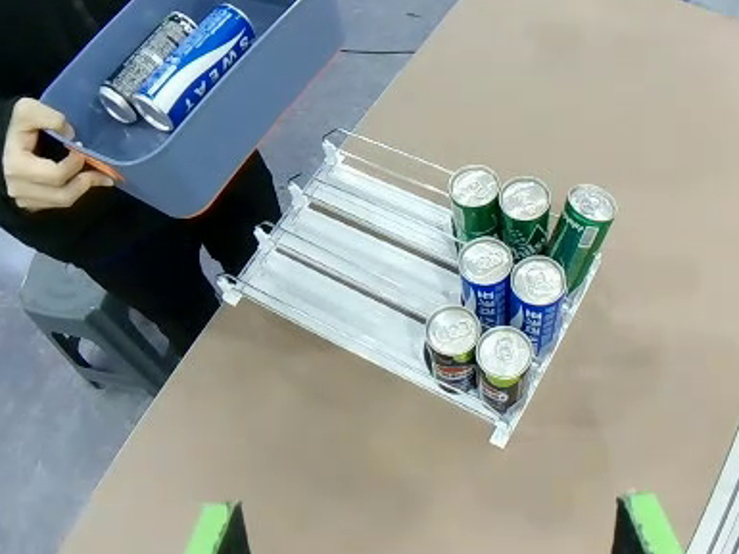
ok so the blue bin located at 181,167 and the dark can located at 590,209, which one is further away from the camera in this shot the dark can
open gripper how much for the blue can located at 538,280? 1.8in
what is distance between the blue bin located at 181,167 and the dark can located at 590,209 15.0in
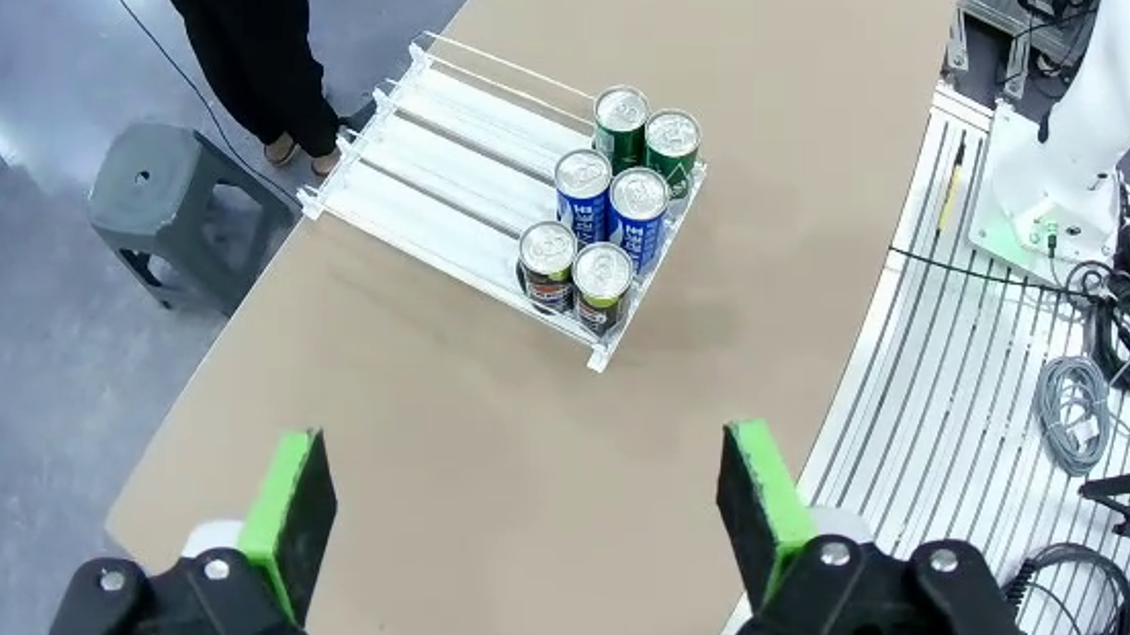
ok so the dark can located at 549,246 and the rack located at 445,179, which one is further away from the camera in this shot the rack
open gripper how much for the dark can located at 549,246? 1.7in
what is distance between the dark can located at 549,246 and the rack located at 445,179 8.6in
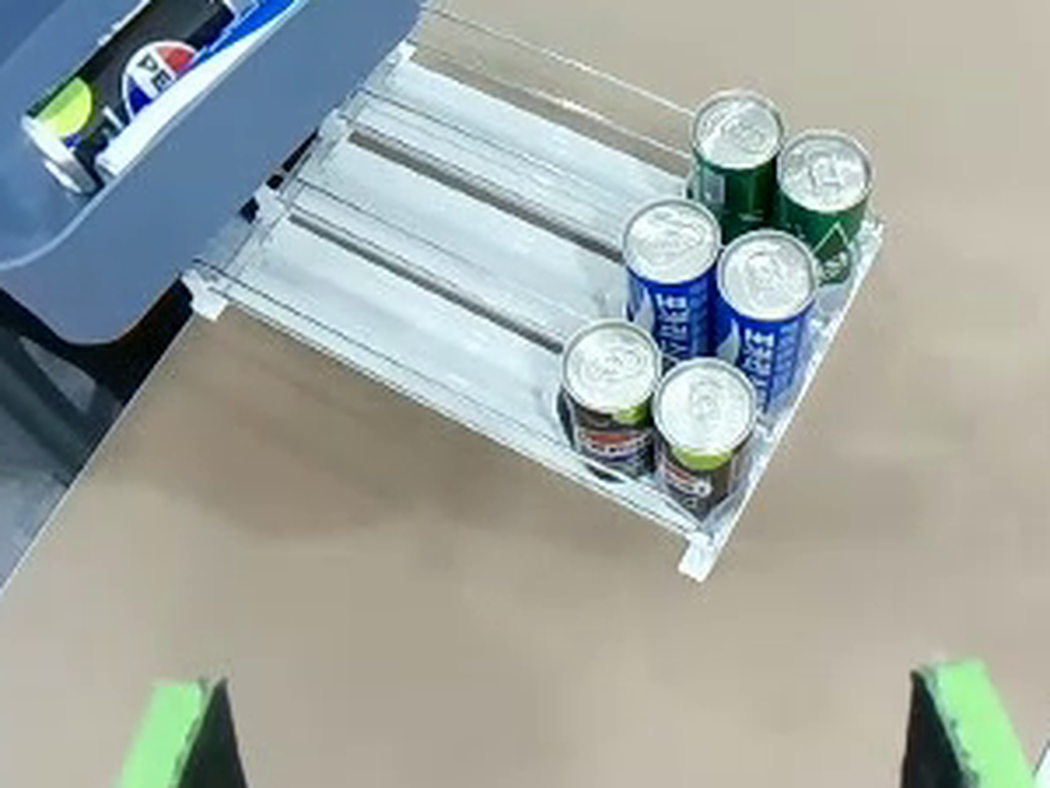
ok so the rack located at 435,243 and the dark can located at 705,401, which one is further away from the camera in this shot the rack
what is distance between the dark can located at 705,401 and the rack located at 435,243 10.4in
